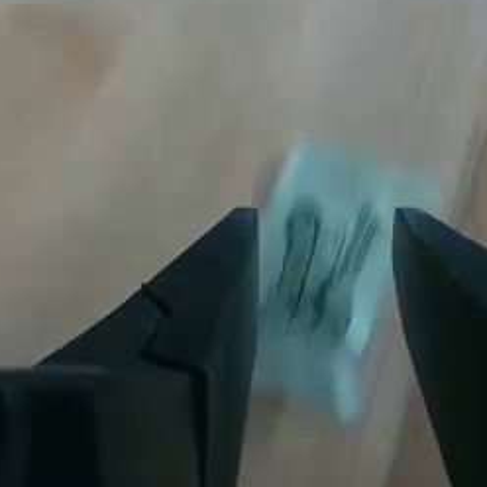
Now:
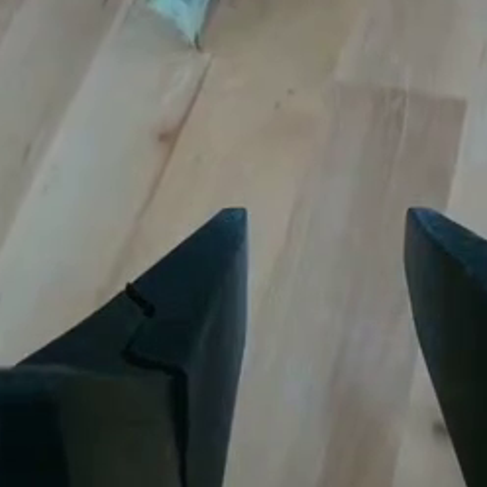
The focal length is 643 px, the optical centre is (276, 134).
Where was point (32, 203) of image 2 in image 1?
out of view
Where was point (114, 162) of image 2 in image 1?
out of view
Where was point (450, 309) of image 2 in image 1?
on the gripper
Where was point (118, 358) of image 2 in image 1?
on the gripper
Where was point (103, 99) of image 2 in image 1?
out of view
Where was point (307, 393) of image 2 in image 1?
out of view
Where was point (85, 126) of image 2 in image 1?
out of view
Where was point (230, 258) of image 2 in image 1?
on the gripper
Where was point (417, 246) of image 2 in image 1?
on the gripper
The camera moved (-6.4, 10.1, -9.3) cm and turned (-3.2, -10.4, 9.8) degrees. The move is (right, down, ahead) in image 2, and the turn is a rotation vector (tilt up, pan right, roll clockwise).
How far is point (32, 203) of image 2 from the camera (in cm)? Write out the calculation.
Same point in image 1: out of view, so can't triangulate
Depth by eye ≈ 21.0 cm
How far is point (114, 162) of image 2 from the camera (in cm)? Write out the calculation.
Same point in image 1: out of view, so can't triangulate
Depth by eye ≈ 21.1 cm
